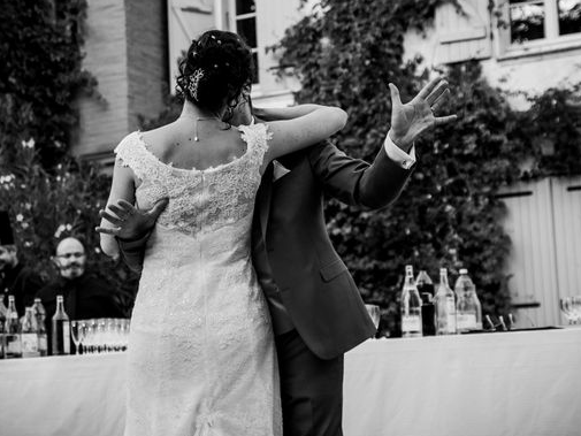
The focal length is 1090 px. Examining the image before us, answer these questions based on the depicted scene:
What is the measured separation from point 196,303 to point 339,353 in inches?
17.5

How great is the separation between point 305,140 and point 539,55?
7467 mm

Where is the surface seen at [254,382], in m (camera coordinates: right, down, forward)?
(-0.10, 0.47, 3.13)

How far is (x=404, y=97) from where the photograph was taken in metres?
10.4

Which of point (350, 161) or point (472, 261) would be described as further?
point (472, 261)

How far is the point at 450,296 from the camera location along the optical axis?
4954mm

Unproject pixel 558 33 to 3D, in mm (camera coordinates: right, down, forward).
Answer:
(2555, -1755, 10486)

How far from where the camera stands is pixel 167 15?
12333 mm

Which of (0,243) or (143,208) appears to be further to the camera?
(0,243)

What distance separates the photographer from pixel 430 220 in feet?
33.4

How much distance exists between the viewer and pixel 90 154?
11.9 m

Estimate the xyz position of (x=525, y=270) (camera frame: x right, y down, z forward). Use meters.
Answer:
(2.18, 0.49, 10.22)

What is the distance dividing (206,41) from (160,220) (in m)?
0.54

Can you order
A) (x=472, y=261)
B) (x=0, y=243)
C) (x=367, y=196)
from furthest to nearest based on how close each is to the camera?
(x=472, y=261), (x=0, y=243), (x=367, y=196)

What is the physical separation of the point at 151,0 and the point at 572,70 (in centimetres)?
477

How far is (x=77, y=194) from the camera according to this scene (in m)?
10.4

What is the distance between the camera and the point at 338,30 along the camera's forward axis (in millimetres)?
10898

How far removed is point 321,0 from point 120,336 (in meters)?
6.88

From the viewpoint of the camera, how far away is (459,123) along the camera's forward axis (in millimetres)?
10146

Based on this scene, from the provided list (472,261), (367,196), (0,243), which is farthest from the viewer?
(472,261)

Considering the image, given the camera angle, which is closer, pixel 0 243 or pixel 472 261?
pixel 0 243

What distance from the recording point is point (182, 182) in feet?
10.5

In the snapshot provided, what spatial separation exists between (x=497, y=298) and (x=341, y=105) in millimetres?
2417
